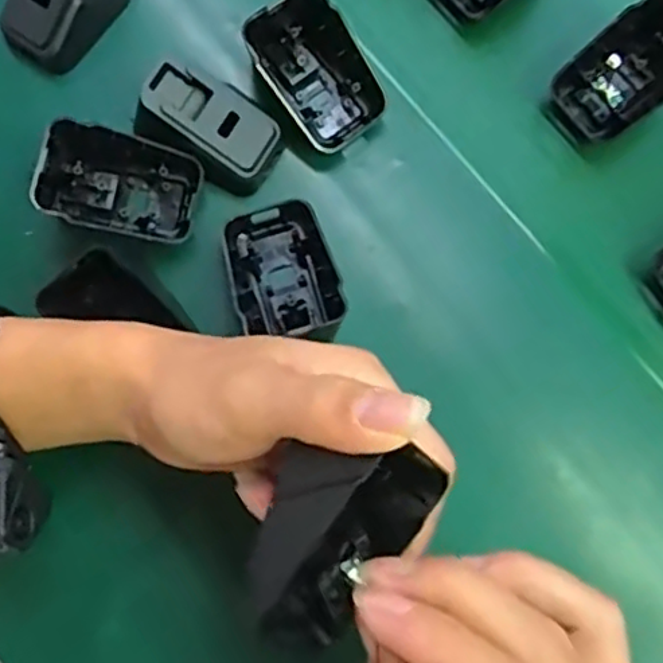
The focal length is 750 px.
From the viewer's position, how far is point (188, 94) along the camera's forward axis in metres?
0.330

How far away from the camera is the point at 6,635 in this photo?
1.028 feet

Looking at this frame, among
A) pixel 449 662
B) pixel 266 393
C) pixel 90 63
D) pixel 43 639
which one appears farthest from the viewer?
pixel 90 63

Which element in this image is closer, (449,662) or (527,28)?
(449,662)

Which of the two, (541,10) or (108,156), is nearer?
(108,156)

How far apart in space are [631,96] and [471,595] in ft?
0.869

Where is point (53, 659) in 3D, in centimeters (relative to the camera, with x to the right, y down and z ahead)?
(-11.8, 13.8, 32.1)

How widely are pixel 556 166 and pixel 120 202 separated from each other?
213 millimetres

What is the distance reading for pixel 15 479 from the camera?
0.882 feet

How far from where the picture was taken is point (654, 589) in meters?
0.327

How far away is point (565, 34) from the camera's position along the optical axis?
0.381 m

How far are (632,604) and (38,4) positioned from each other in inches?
14.77

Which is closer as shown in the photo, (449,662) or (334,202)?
(449,662)

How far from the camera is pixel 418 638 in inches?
7.88

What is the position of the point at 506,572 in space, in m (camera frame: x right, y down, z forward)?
(0.050, 0.069, 0.222)

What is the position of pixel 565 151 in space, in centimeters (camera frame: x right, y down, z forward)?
(11.6, -9.0, 37.1)

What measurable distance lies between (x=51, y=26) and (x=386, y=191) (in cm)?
17.6

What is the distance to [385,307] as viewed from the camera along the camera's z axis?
344 mm

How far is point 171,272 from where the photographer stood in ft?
1.134

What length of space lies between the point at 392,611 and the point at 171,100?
23.2cm

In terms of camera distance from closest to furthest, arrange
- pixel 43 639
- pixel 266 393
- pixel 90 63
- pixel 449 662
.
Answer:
pixel 449 662 < pixel 266 393 < pixel 43 639 < pixel 90 63

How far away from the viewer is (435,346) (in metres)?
0.343

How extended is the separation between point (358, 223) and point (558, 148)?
0.363ft
